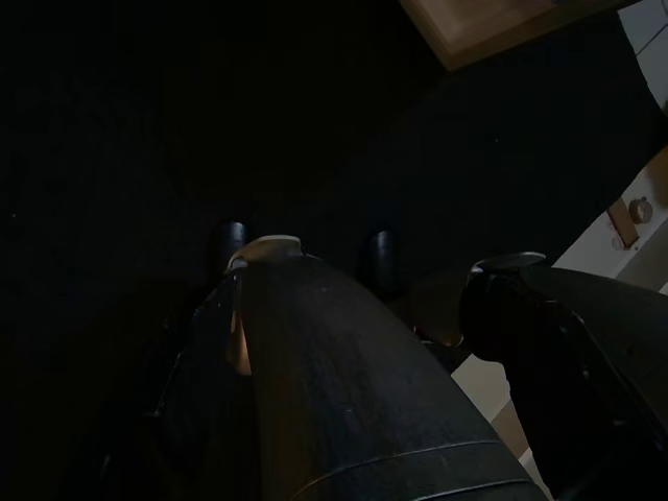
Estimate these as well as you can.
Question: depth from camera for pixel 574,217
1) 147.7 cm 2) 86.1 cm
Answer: 2

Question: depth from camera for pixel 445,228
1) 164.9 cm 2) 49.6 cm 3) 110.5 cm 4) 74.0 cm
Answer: 4

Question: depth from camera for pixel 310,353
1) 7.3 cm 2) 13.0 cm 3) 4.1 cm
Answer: 2

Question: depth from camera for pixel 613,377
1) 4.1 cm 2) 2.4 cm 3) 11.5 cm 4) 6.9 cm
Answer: 4

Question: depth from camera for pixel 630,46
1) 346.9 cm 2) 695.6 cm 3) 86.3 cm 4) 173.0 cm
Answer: 3

